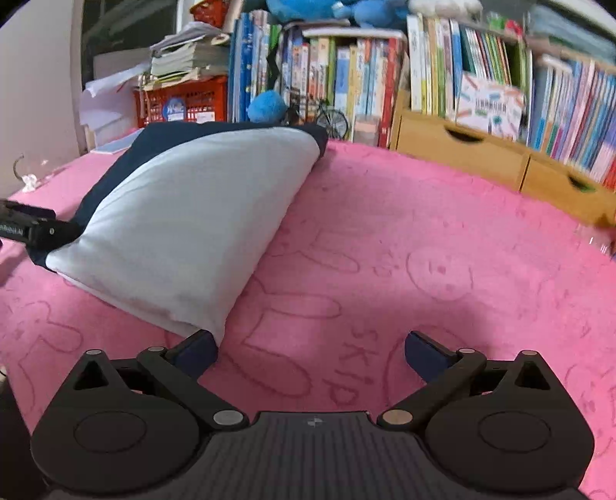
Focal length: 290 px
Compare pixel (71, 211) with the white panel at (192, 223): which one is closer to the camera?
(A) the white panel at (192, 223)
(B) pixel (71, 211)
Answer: A
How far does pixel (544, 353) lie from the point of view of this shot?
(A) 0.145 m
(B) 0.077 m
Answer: A
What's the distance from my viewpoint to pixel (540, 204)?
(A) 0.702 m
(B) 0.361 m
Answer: B
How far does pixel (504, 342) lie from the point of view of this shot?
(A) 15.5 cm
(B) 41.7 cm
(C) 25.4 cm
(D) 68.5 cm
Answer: A
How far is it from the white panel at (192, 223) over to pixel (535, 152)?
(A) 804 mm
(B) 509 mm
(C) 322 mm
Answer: B
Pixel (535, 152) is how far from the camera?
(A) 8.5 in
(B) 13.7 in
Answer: B
